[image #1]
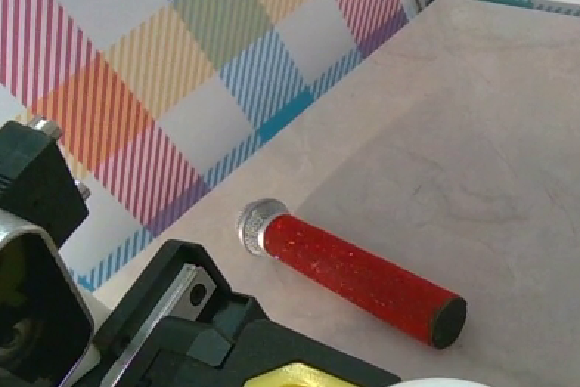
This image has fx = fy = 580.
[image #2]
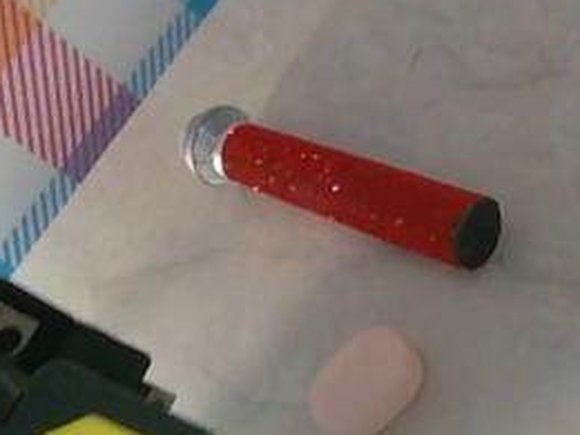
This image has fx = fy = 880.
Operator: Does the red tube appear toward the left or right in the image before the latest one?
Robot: Right.
